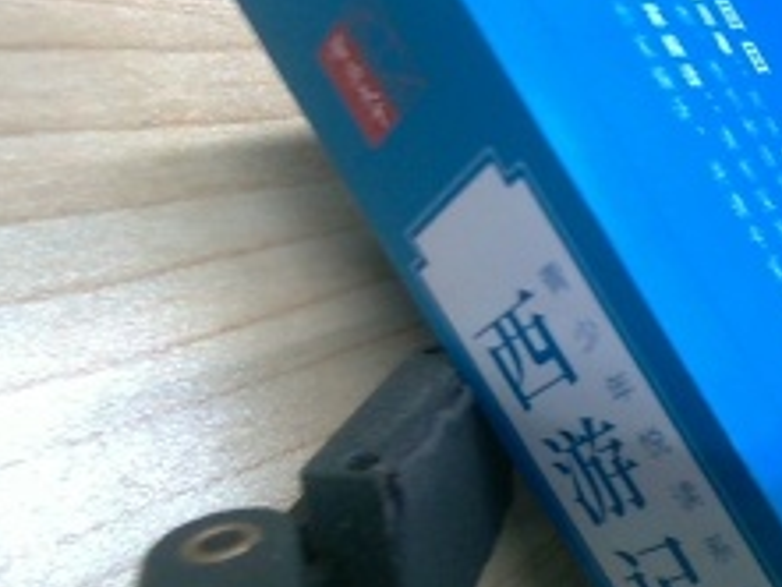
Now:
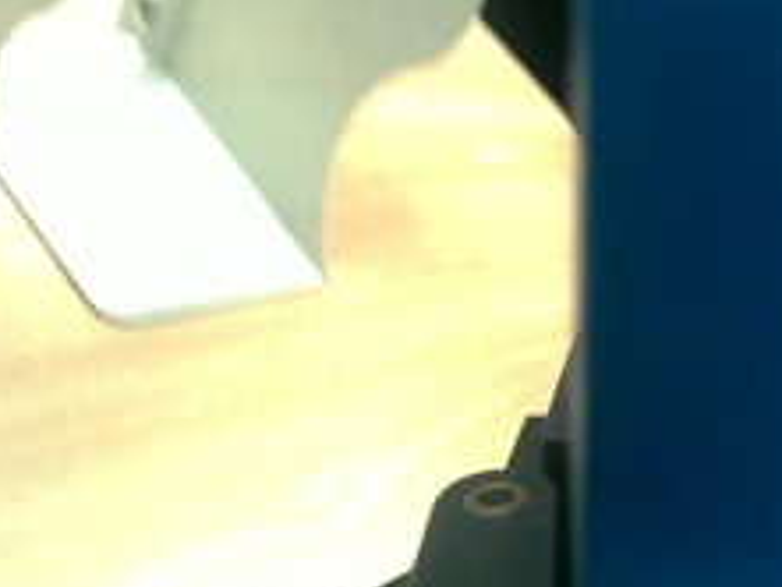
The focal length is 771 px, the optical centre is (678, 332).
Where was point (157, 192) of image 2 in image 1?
out of view
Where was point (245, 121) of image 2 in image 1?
out of view
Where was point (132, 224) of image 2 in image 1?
out of view
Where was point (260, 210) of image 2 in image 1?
out of view
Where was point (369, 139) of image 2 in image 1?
out of view
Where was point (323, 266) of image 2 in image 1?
out of view
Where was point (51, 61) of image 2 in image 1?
out of view
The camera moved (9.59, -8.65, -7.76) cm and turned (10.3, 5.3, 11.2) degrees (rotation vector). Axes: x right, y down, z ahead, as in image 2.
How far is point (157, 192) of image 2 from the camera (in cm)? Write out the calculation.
Match in image 1: out of view, so can't triangulate
Depth ~ 30.1 cm
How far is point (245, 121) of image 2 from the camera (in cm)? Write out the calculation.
Match in image 1: out of view, so can't triangulate
Depth ~ 32.9 cm
